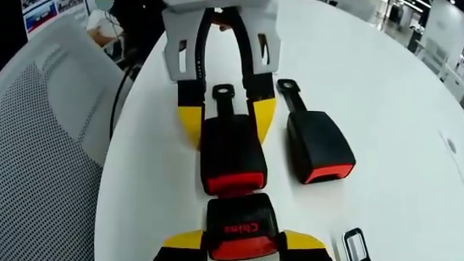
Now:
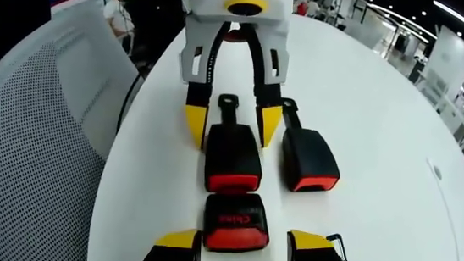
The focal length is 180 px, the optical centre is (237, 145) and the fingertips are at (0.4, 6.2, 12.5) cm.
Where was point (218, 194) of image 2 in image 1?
[219, 198]
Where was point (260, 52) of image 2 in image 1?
[246, 39]
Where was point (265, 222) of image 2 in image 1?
[275, 223]
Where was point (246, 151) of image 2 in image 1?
[246, 146]
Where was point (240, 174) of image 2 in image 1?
[243, 172]
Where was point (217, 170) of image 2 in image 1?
[216, 172]
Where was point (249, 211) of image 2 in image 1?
[256, 213]
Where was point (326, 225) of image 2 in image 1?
[344, 218]
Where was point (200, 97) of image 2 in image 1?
[192, 95]
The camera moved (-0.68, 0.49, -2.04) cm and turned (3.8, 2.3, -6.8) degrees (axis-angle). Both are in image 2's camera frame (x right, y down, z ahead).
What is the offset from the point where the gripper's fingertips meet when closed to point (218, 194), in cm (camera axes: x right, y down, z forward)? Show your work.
Match in image 1: (219, 198)
Lens distortion: small
With the camera's turn undone = (219, 198) rotated by (-3.8, -2.3, 6.8) degrees = (204, 209)
Shift in y = 209 - 194 = 15 px
Pixels from centre = 209 - 145 = 64 px
Depth = (focal length * move down - pixels from centre * move ahead) / shift = (180 * 0.49 - 64 * (-2.04)) / 15 = (88.2 - (-130.56)) / 15 = 218.76 / 15 = 14.6 cm
Right of the camera = (x - centre x) * depth / focal length = (218 - 237) * 14.6 / 180 = -1.5 cm
Down from the camera = (y - centre y) * depth / focal length = (194 - 145) * 14.6 / 180 = 4.0 cm
From the fingertips = (right, down, depth) - fingertips = (-1.5, 4.0, 14.6) - (0.4, 6.2, 12.5) = (-1.9, -2.2, 2.1) cm
Would the fingertips close on that exact spot? no
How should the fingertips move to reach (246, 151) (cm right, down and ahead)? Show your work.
Match in image 1: (246, 146)
Lens distortion: small
With the camera's turn undone = (246, 146) rotated by (-3.8, -2.3, 6.8) degrees = (238, 159)
Shift in x = 238 - 246 = -8 px, too small to triangulate
Estimated depth ~ 16.9 cm
Right of the camera = (x - centre x) * depth / focal length = (246 - 237) * 16.9 / 180 = 0.8 cm
Down from the camera = (y - centre y) * depth / focal length = (151 - 145) * 16.9 / 180 = 0.6 cm
From the fingertips = (right, down, depth) - fingertips = (0.8, 0.6, 16.9) - (0.4, 6.2, 12.5) = (0.4, -5.6, 4.4) cm
Would the fingertips close on that exact spot? no
